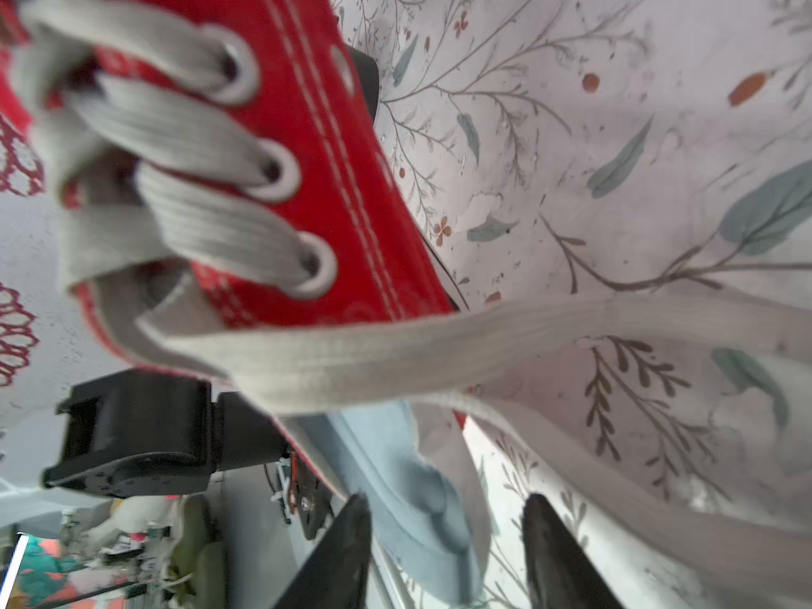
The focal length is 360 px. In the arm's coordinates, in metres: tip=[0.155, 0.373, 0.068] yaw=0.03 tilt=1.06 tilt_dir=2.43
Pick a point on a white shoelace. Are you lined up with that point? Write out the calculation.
White shoelace: at (811, 560)
Spot straight below the gripper: (561, 485)
Gap right in the picture ≈ 0.061 m
Gap up in the picture ≈ -0.002 m
Picture right, in the arm's axes = (cos(yaw), sin(yaw)) = (cos(0.03), sin(0.03)) = (1.000, 0.030)
Picture up, in the arm's axes = (-sin(yaw), cos(yaw)) = (-0.030, 1.000)
Move = gap right × picture right + gap up × picture up = 0.061 × (1.000, 0.030) + (-0.002) × (-0.030, 1.000) = (0.061, 0.000) m
New position = tip + move = (0.155, 0.373) + (0.061, 0.000) = (0.216, 0.373) m
Distance to move = √(0.061² + 0.000²) = 0.061 m
Lined up (within 0.02 m)? 0.061 ≥ 0.02, so no
